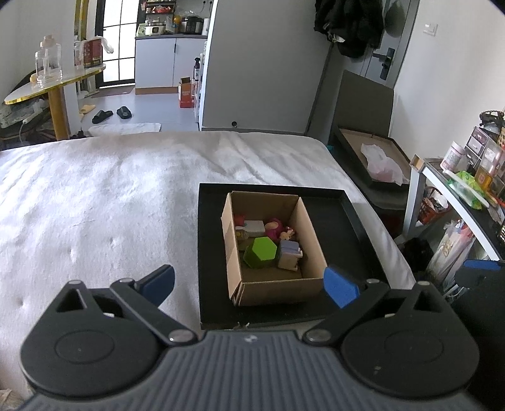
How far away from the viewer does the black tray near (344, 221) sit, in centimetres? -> 62.7cm
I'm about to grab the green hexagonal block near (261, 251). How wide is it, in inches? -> 2.7in
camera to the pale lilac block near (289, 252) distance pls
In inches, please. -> 17.7in
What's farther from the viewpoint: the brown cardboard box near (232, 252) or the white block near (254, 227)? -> The white block
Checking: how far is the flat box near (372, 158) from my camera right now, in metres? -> 0.871m
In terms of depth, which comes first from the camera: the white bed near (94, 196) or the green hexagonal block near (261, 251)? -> The green hexagonal block
